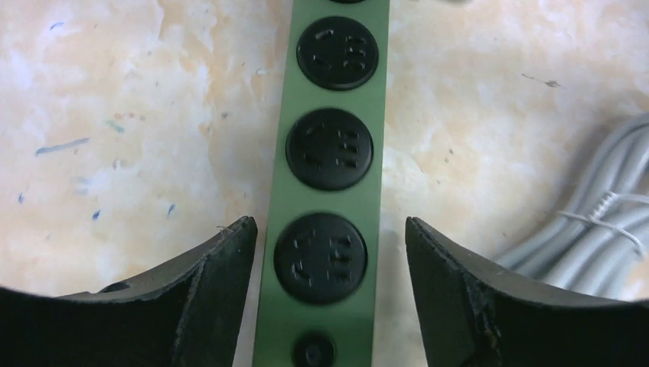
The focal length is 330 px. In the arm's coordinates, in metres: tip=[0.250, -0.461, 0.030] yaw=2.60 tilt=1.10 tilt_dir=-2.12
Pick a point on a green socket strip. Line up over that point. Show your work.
Green socket strip: at (318, 274)
Going straight down, the gripper lands at: (330, 226)
Gap right in the picture ≈ -0.005 m
Gap up in the picture ≈ -0.021 m
Picture right, in the arm's axes = (cos(yaw), sin(yaw)) = (cos(2.60), sin(2.60)) = (-0.857, 0.516)
Picture up, in the arm's axes = (-sin(yaw), cos(yaw)) = (-0.516, -0.857)
Move = gap right × picture right + gap up × picture up = -0.005 × (-0.857, 0.516) + (-0.021) × (-0.516, -0.857) = (0.015, 0.015) m
Target = tip + move = (0.250, -0.461) + (0.015, 0.015) = (0.265, -0.446) m
Distance to move = √(0.015² + 0.015²) = 0.021 m
Already lined up (within 0.02 m)? 0.021 ≥ 0.02, so no
